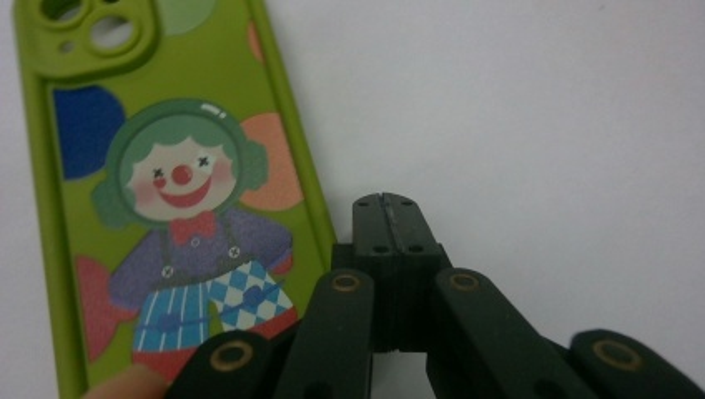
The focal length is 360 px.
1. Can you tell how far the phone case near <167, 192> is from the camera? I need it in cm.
11.1 centimeters
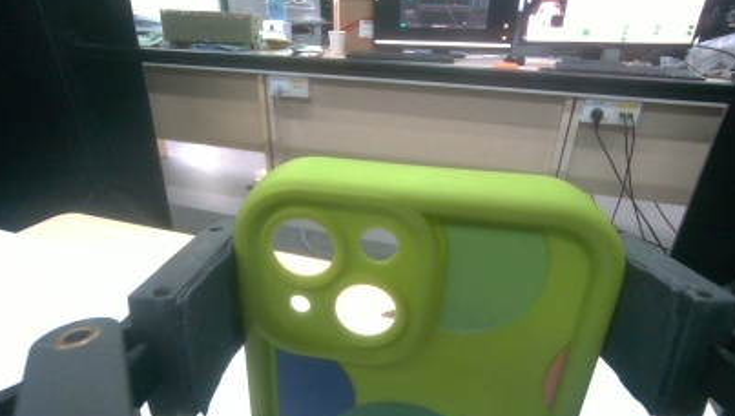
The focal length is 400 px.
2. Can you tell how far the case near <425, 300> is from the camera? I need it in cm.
7.0 centimeters
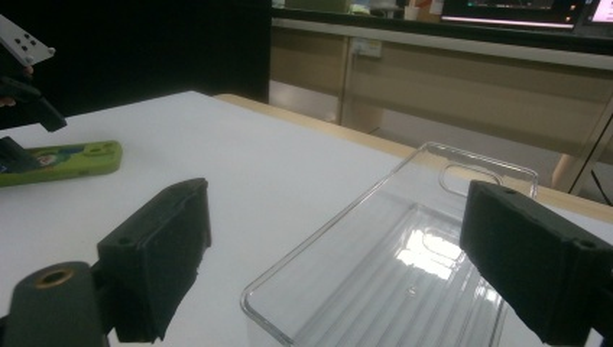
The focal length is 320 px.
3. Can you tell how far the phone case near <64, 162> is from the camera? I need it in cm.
37.0 centimeters
